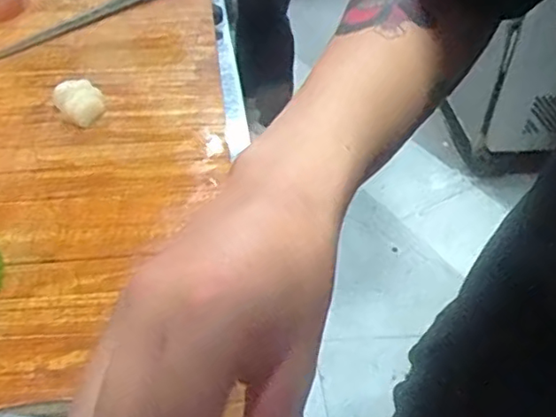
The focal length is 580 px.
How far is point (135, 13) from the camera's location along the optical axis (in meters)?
0.687

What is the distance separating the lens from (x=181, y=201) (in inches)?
17.35

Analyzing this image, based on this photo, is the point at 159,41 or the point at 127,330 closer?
the point at 127,330

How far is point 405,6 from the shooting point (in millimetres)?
310

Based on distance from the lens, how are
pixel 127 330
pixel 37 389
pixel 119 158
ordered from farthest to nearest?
pixel 119 158 > pixel 37 389 > pixel 127 330

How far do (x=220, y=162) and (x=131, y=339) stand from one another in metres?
0.318

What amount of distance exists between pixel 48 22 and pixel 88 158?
282 mm

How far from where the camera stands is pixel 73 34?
0.642 m

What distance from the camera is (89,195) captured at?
44.7 cm

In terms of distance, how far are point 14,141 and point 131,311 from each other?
37.5 centimetres

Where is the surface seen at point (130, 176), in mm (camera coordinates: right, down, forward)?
(-120, -26, 465)

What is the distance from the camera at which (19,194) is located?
0.442 metres

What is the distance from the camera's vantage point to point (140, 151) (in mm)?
491

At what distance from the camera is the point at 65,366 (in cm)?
33.6

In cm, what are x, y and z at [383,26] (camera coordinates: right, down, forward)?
(5.5, -9.6, 30.8)

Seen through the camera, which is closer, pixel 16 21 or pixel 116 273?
pixel 116 273

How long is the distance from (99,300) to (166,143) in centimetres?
17.7

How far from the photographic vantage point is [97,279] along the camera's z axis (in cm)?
38.2

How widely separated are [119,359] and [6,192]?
32.0cm

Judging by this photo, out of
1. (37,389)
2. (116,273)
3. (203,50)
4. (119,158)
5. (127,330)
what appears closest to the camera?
(127,330)

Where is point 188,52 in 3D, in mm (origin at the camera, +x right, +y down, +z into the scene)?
(-99, -170, 627)

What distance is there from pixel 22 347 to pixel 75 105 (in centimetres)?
25.8
